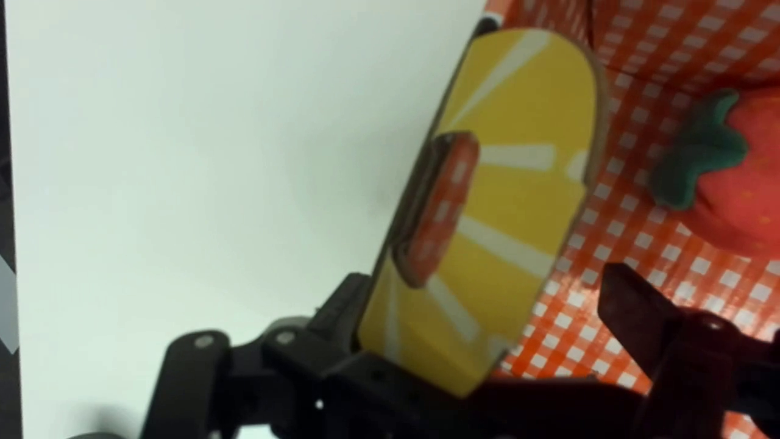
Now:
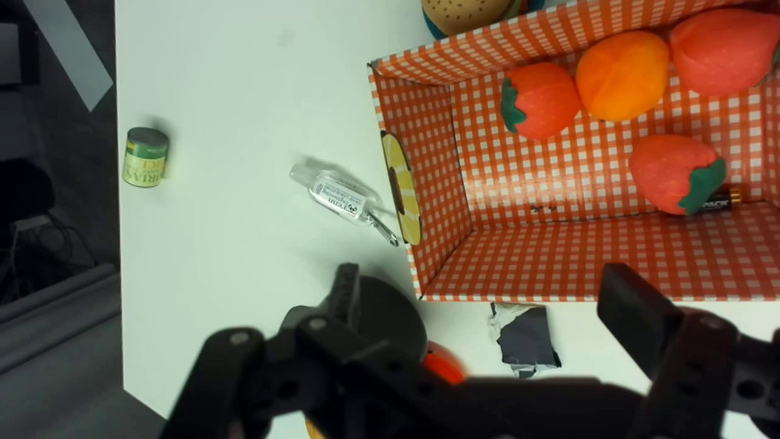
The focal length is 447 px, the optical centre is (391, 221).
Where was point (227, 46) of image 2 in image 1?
[255, 254]
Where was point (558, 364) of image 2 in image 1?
out of view
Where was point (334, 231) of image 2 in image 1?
out of view
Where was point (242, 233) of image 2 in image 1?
out of view
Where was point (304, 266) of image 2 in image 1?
out of view
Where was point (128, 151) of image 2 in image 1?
out of view
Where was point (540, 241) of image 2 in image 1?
out of view
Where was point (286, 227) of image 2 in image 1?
out of view
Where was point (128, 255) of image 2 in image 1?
out of view
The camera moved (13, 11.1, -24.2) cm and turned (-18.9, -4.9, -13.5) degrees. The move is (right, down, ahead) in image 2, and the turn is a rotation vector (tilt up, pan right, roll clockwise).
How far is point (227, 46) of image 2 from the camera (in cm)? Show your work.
Match in image 1: (255, 254)
Lens distortion: small
With the camera's turn undone = (255, 254) rotated by (18.9, 4.9, 13.5) degrees = (305, 77)
Shift in x = 305 - 227 = 78 px
Pixels from centre = 305 - 391 = -86 px
Depth = (focal length · move right - pixels from centre · move ahead) / shift = (447 · 13 - (-86) · (-24.2)) / 78 = (5811 - 2081.2) / 78 = 3729.8 / 78 = 47.8 cm
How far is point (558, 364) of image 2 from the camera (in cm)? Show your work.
Match in image 1: out of view, so can't triangulate
Depth ≈ 42.6 cm
